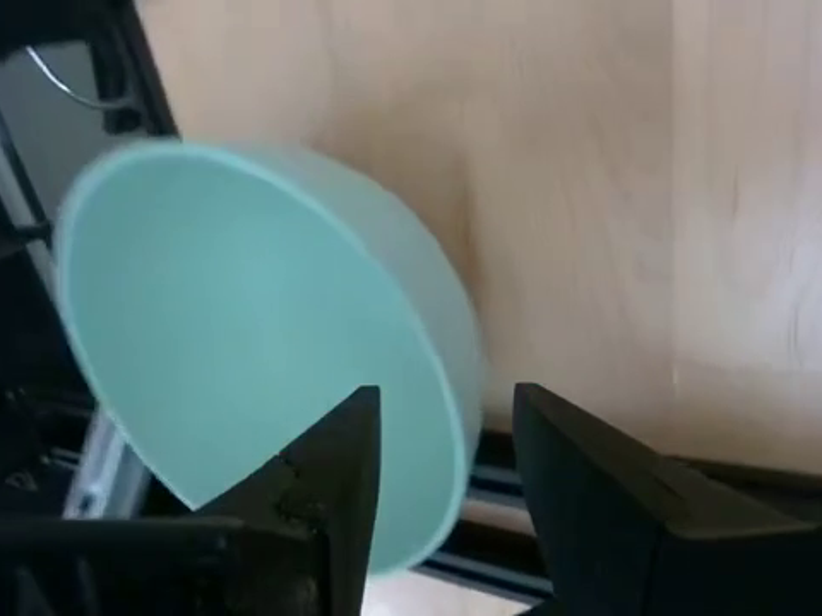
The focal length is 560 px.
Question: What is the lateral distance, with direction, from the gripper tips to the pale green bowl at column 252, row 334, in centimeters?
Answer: It's 6.6 cm left.

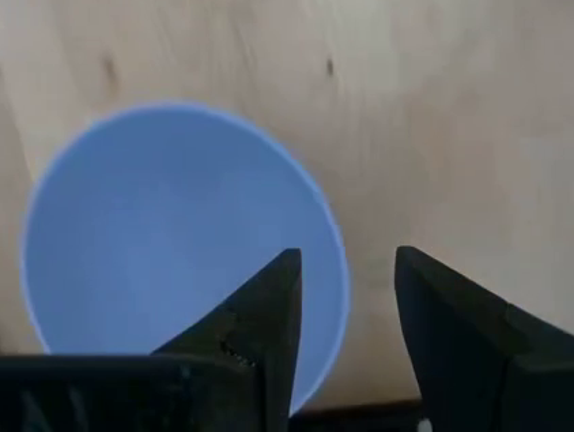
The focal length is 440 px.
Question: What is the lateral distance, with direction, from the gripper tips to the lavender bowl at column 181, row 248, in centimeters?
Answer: It's 7.7 cm left.

